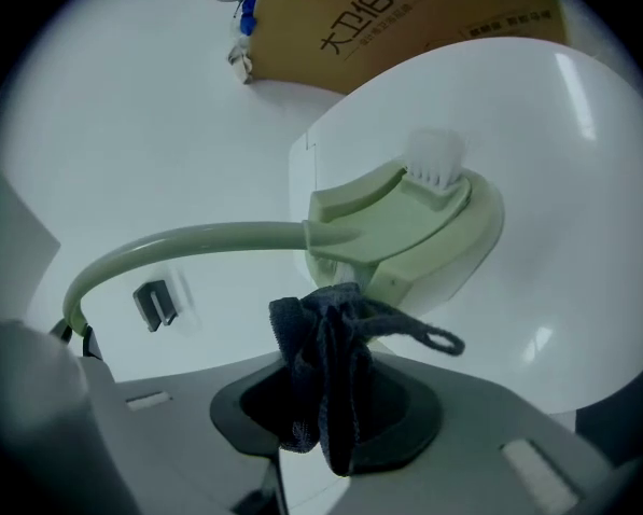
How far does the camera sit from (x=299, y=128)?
0.55m

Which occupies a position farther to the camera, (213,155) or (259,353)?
(259,353)

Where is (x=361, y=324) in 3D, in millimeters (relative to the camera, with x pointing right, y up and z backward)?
(20, -34, -76)

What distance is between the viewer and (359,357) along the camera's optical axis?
0.07 m

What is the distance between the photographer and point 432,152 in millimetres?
69

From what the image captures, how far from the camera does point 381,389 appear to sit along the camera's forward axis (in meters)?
0.06

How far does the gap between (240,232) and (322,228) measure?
0.136 ft

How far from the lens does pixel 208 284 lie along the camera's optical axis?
1.887ft

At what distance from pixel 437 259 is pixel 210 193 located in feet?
2.17

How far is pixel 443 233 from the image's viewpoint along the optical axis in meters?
0.07

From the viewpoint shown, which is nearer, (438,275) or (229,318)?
(438,275)

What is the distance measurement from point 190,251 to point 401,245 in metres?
0.11

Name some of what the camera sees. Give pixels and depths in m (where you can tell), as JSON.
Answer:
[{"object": "white toilet lid", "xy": [570, 202]}, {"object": "cardboard box", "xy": [392, 19]}, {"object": "white bristles", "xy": [436, 161], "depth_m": 0.069}, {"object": "toilet brush", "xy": [397, 220], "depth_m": 0.092}, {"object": "cloth", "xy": [321, 358], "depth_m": 0.072}]

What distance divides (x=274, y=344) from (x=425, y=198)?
918mm

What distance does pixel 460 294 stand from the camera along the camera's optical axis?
4.72 inches

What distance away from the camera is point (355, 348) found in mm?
73

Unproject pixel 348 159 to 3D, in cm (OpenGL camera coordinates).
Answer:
(4.2, 15.8, -23.9)
